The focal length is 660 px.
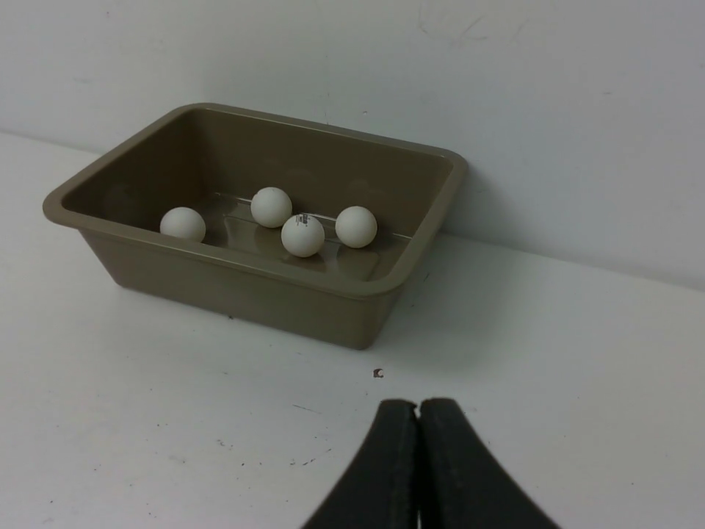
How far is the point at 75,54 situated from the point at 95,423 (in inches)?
17.14

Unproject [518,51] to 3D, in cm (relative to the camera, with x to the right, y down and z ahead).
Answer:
(13.7, -17.5, 54.6)

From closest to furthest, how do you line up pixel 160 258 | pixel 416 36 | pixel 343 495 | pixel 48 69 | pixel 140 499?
pixel 343 495
pixel 140 499
pixel 160 258
pixel 416 36
pixel 48 69

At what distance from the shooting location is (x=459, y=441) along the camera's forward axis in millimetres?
97

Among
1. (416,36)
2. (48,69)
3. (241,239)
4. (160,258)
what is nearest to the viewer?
(160,258)

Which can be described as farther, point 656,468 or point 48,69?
point 48,69

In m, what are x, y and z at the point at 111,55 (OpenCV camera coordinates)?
(-0.250, -0.218, 0.722)

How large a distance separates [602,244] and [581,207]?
0.145ft

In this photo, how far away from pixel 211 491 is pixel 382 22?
1.316 ft

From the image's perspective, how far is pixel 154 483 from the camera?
45.1 cm

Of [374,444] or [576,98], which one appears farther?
[576,98]

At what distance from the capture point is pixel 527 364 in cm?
52.9

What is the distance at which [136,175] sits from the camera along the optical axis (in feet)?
2.14

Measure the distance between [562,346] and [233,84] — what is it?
408 mm

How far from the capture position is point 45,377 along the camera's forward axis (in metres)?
0.53

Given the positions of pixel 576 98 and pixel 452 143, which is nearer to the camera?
pixel 576 98

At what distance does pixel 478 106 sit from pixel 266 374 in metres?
0.29

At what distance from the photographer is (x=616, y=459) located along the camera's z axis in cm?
45.6

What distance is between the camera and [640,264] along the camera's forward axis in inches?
24.20

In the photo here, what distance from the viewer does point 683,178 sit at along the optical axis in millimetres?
551

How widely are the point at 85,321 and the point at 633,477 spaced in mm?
448

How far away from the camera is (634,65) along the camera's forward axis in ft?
1.69

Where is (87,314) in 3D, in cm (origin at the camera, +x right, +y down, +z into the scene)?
(-22.5, 4.3, 58.6)
